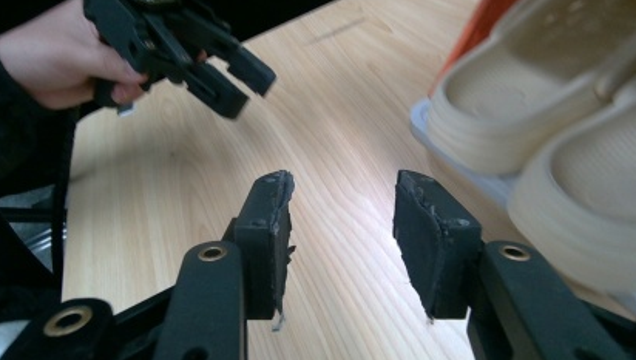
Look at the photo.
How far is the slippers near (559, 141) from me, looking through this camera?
about 185 millimeters
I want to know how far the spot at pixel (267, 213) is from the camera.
about 78 millimeters
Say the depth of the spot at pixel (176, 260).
about 269 millimeters
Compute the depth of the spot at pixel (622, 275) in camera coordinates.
about 163 millimeters
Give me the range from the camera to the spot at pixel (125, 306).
about 253 millimeters
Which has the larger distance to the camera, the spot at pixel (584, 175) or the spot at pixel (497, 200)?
the spot at pixel (497, 200)
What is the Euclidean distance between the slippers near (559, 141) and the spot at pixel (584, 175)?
about 29 millimeters
